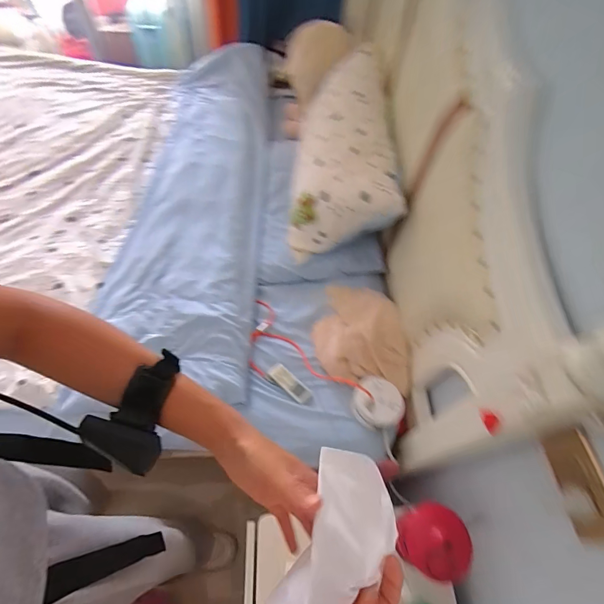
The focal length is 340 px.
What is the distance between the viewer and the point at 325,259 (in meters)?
1.024

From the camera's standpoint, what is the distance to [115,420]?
29.9 cm

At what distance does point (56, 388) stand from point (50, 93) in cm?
144.6

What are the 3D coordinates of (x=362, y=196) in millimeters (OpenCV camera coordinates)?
(146, -254, 811)

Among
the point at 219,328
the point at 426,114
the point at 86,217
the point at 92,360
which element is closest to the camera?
the point at 92,360

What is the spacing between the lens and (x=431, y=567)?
549 millimetres

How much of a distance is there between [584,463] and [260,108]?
1.594 metres

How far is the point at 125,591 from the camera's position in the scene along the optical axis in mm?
502

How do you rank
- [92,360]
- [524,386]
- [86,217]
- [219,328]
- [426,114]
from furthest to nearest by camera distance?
[86,217] > [219,328] > [426,114] > [524,386] > [92,360]

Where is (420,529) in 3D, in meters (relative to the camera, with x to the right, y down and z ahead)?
(0.208, 0.401, 0.590)

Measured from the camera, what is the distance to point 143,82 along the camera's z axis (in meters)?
1.631

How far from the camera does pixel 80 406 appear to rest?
2.613 ft

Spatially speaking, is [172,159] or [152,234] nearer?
[152,234]

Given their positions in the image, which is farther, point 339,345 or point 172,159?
point 172,159

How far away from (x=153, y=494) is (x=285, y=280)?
1.144m

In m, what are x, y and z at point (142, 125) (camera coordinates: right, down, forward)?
(-0.670, -0.740, 1.409)

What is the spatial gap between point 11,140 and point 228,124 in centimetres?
85.7

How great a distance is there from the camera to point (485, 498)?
2.125 feet

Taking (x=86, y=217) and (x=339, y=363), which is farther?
(x=86, y=217)

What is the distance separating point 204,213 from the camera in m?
1.138

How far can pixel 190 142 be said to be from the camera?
1.317 m

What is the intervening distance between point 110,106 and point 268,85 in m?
0.725

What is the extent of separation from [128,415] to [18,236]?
3.710 ft
